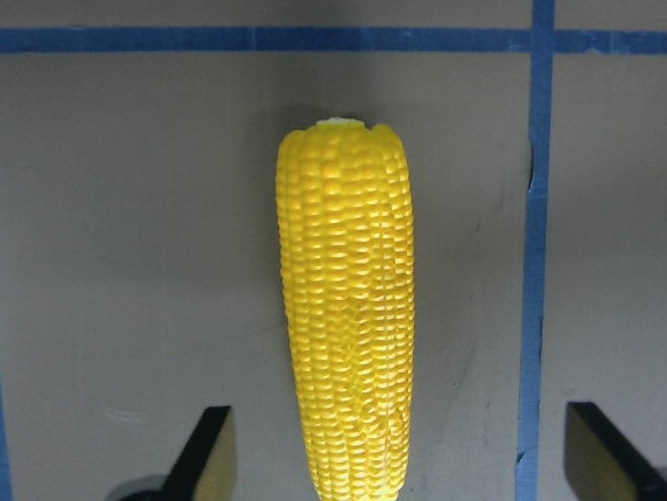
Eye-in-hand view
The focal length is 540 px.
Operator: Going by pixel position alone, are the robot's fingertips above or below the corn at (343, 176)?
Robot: below
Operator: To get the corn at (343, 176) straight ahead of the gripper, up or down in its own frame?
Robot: up
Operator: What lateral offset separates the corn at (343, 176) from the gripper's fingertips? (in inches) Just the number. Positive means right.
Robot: -0.6
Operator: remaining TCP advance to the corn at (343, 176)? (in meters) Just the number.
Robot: 0.032
